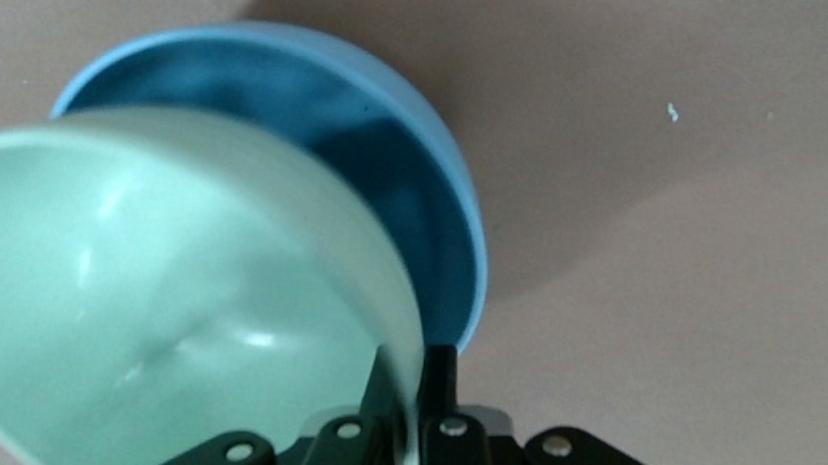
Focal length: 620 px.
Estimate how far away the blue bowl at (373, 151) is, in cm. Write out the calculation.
Actual size ≈ 12.3 cm
Edge pixels: (137, 40), (485, 252)
Size in the image = √((485 − 137)² + (252 − 40)²) = 407 px
Distance = focal length × actual size / size in the image = 620 × 12.3 / 407 = 18.7 cm
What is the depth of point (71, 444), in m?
0.169
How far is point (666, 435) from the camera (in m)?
0.266
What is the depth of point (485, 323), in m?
0.251
